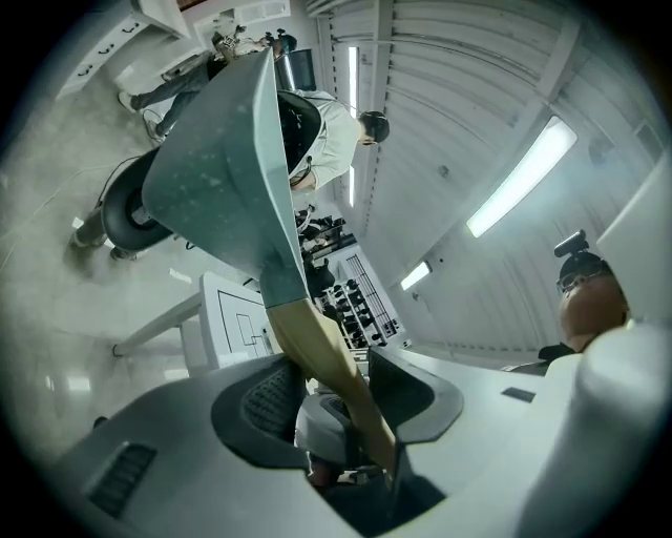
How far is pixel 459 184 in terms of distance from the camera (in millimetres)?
1482

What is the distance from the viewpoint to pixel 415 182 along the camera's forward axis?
217.5 centimetres

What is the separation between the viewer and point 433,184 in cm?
186.6

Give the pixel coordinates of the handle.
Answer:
(314, 337)

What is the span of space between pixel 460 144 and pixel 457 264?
5.530 feet

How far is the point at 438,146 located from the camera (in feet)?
4.717

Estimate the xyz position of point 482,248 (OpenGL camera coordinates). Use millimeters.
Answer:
(1828, 277, -1580)

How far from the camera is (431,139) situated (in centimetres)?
145.7

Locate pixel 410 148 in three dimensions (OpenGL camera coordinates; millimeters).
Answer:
(1057, 1777, -1858)

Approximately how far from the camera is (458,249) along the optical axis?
199.7 centimetres

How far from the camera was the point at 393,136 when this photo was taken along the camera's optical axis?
1.973 m

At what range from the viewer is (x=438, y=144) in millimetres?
1417
